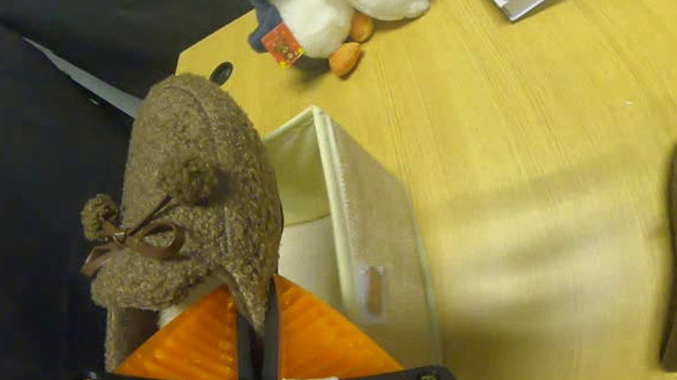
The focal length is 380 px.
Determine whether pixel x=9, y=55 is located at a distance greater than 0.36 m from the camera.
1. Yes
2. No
1
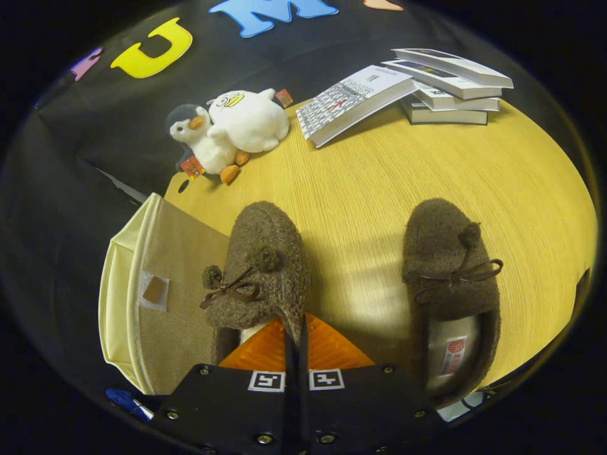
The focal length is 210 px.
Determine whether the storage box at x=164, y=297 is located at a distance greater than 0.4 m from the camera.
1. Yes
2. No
2
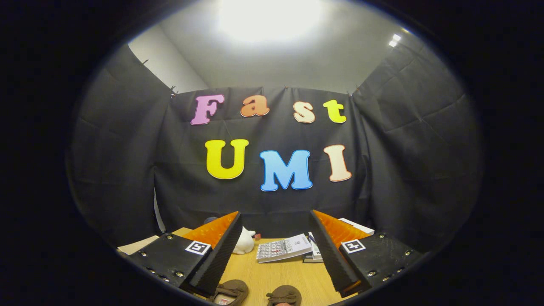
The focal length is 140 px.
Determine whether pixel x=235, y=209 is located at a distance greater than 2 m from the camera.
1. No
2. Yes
1
